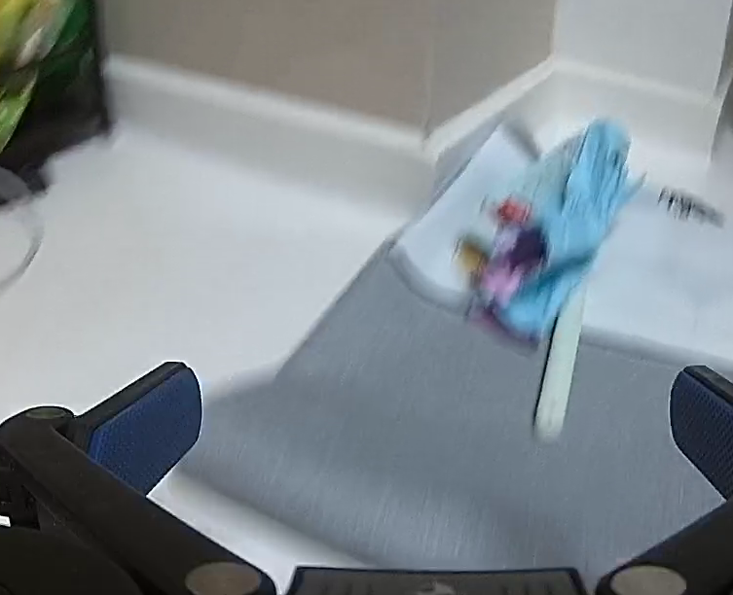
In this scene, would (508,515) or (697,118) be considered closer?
(508,515)

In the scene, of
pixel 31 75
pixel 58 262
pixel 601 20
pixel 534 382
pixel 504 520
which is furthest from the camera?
pixel 601 20

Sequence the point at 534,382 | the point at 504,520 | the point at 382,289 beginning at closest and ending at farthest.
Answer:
the point at 504,520
the point at 534,382
the point at 382,289

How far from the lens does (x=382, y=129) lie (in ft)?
1.491

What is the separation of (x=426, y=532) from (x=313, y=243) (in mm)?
247

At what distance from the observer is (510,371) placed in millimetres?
345

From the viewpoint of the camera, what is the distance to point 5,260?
42.9 centimetres

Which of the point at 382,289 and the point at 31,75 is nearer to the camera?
the point at 382,289

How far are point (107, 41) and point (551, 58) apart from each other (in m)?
0.385

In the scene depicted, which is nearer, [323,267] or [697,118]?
[323,267]

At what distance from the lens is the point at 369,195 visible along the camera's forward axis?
18.67 inches

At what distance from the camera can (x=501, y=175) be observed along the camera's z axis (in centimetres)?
46.5

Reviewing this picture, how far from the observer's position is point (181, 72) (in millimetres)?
530

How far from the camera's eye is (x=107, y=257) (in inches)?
17.25

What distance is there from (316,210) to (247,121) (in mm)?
86

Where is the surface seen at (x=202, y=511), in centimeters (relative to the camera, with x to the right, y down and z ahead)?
(-6.8, 8.9, 28.4)

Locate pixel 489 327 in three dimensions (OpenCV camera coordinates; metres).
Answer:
(0.063, 0.016, 0.372)

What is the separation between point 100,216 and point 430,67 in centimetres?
24.6

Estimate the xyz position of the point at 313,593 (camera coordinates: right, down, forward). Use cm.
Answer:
(-0.5, 2.8, 6.4)

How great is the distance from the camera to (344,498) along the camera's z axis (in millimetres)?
251

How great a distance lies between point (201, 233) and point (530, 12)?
0.985 feet

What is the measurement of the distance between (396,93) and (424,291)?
0.434ft

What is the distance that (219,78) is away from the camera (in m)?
0.512
